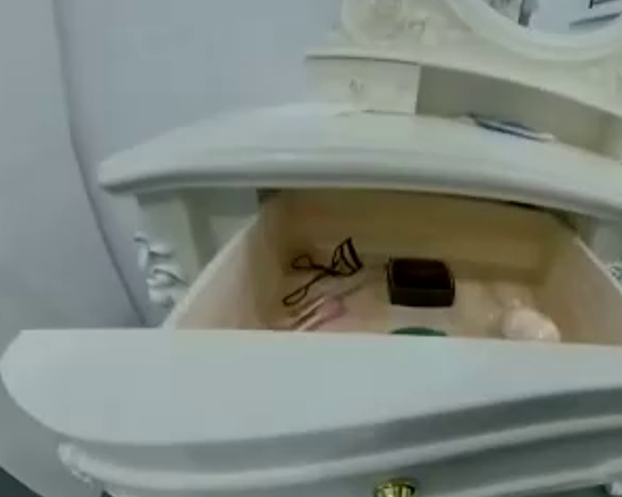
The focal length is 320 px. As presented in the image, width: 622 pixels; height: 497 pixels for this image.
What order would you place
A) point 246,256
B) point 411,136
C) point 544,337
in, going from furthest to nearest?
point 411,136, point 246,256, point 544,337

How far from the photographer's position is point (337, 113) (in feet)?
1.539

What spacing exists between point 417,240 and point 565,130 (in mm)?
451

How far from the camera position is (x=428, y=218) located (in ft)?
1.056

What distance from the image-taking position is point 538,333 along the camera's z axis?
20.4cm

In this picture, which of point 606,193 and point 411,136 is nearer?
point 606,193

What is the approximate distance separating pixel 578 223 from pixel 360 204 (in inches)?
8.85

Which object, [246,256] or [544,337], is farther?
[246,256]

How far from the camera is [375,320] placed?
0.282 meters

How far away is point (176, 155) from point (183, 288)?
0.148 meters

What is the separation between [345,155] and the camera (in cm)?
25.6

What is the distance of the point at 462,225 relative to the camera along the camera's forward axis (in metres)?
0.314

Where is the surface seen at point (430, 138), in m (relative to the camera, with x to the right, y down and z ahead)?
(0.113, -0.118, 0.327)

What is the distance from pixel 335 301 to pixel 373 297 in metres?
0.037

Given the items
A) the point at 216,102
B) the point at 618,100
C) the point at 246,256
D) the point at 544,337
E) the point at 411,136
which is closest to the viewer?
the point at 544,337

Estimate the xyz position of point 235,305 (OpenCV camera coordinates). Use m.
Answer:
(-0.059, 0.042, 0.260)

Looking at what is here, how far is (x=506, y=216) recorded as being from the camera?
0.295 m

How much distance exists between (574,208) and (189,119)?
29.19 inches

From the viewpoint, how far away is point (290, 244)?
0.372 meters

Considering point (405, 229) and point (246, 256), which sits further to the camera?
point (405, 229)

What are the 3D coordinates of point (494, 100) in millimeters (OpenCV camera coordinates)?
(299, -292, 533)

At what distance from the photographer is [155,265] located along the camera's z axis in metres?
0.376

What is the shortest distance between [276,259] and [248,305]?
2.99 inches
